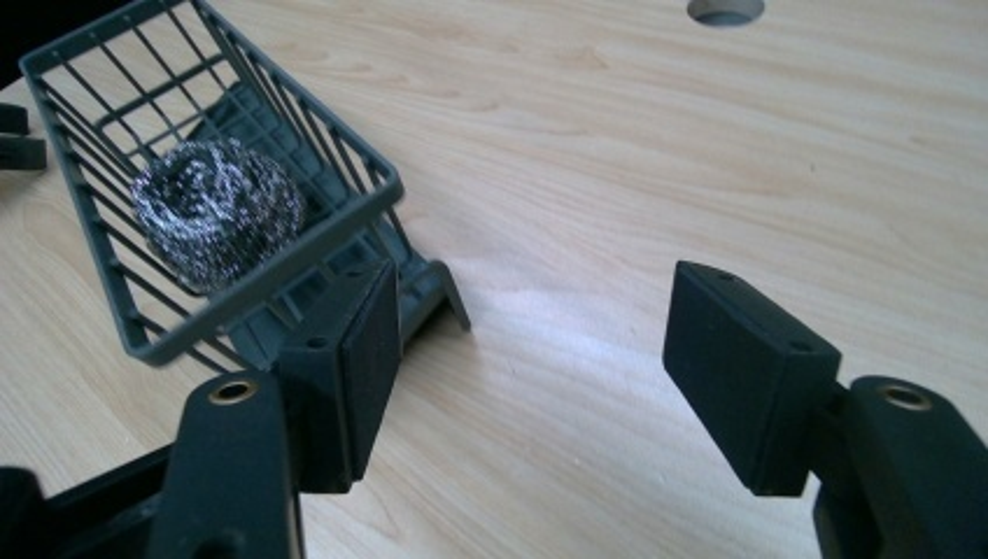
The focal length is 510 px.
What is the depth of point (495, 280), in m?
0.254
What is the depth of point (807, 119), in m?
0.277
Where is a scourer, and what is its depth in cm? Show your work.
Location: (215, 210)
Edges: (156, 248), (275, 163)
Span in pixels = √((275 - 156)² + (248 - 163)²) = 146 px
Real span ≈ 5.6 cm
Depth = focal length × real span / span in pixels = 510 × 5.6 / 146 = 19.6 cm
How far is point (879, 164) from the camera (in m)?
0.253
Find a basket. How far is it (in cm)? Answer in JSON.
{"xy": [269, 285], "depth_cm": 14.6}
